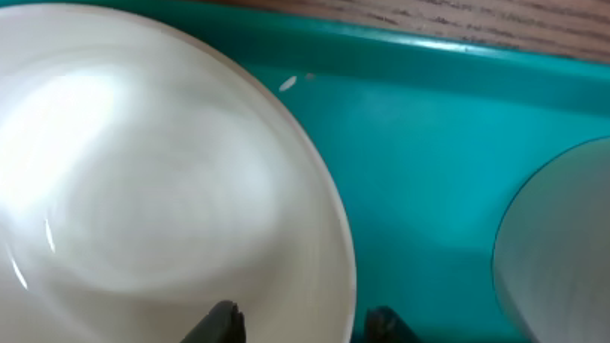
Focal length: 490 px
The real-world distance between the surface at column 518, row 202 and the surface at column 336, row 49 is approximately 7 centimeters.
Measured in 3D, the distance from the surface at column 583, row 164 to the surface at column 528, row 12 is 5 centimeters.
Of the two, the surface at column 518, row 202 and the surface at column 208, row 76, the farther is the surface at column 518, row 202.
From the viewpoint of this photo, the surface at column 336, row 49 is 13 centimeters away.
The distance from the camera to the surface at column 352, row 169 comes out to 15 centimeters.
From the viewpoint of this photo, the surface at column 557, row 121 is 14 centimeters away.
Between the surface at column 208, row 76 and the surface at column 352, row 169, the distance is 5 centimeters.
